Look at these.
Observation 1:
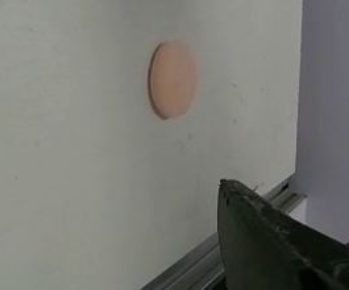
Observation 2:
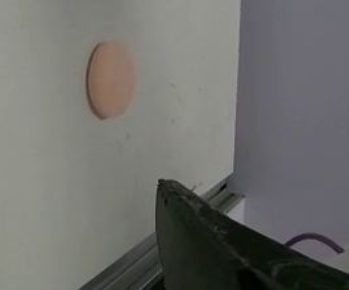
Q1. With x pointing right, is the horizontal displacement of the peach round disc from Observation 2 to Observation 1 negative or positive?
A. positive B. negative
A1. A

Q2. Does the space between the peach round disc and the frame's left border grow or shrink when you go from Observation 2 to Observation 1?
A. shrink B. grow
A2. B

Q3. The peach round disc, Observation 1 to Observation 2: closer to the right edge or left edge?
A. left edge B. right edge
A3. A

